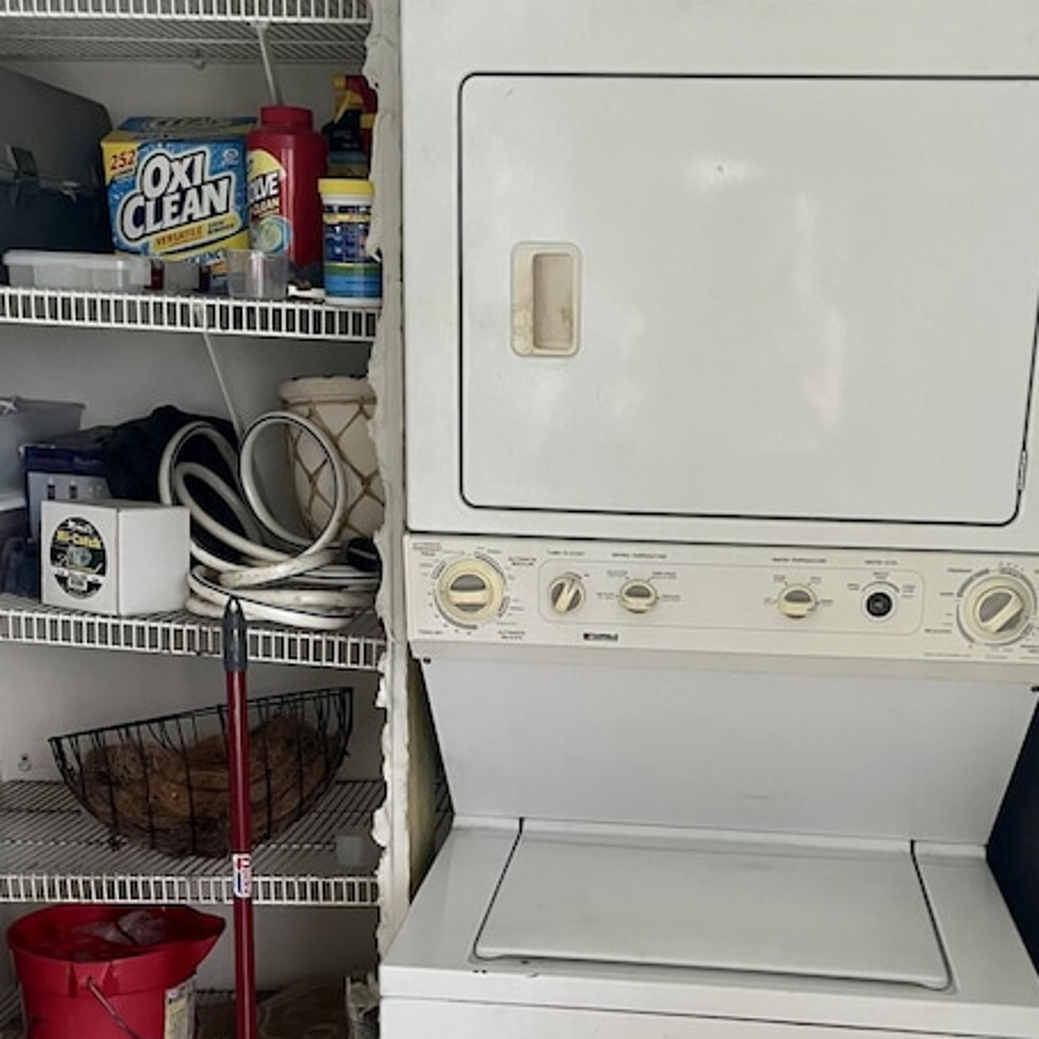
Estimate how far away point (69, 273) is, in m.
1.803
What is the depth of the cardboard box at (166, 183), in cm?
186.6
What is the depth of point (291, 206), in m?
1.771
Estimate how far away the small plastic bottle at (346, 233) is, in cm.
170.3
